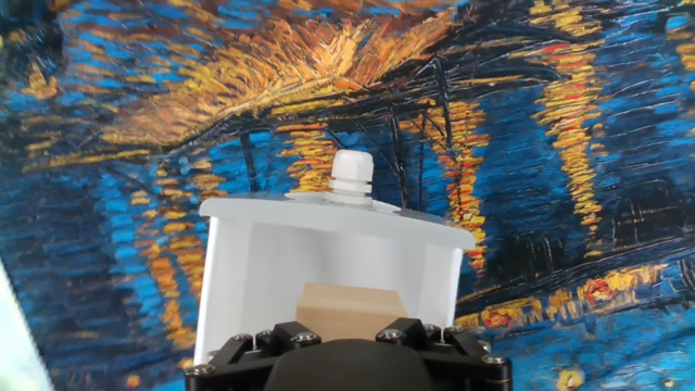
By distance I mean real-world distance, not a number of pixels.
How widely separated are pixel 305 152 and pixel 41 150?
26.4 cm

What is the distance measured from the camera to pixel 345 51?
478 millimetres

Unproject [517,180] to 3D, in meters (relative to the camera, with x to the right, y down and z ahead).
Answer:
(0.163, -0.022, 0.485)

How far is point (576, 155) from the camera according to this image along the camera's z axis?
48.1 cm

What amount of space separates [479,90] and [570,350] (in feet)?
0.906

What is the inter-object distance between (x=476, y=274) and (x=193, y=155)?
30.6 cm

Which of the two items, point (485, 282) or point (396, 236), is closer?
point (396, 236)

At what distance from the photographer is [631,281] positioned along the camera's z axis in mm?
492

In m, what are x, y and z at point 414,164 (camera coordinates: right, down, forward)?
(0.062, -0.038, 0.486)

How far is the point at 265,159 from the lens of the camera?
489 mm

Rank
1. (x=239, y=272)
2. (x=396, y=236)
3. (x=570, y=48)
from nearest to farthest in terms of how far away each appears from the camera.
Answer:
(x=396, y=236), (x=239, y=272), (x=570, y=48)

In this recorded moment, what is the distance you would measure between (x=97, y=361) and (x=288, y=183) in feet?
0.896

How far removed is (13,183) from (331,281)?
0.353 m

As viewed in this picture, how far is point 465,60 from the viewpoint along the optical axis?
1.563 feet

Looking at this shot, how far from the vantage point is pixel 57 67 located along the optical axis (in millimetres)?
484

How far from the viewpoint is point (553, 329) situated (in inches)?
19.55

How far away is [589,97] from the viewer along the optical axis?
477mm

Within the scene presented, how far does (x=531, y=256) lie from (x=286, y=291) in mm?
253

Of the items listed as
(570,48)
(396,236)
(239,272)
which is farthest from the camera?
(570,48)

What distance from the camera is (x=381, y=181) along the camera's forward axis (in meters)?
0.488

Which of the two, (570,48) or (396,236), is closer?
(396,236)

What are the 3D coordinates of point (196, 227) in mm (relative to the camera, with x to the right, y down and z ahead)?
(-158, 25, 496)

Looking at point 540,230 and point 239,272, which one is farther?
point 540,230
